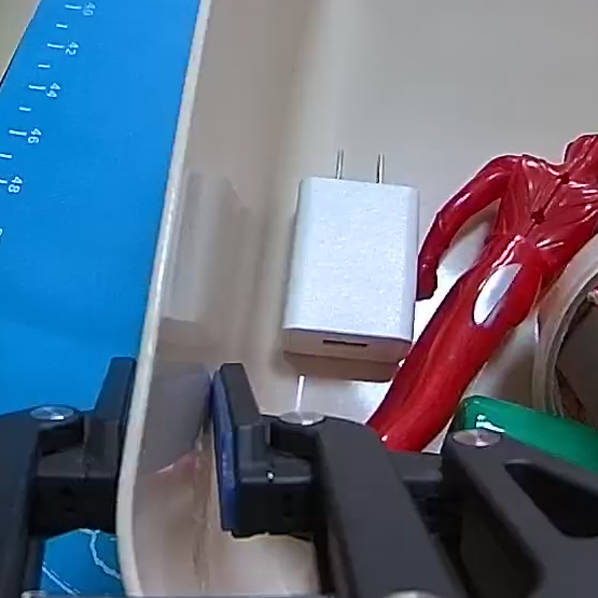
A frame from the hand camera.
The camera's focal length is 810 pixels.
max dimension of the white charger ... 5.5 cm
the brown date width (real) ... Not in the image
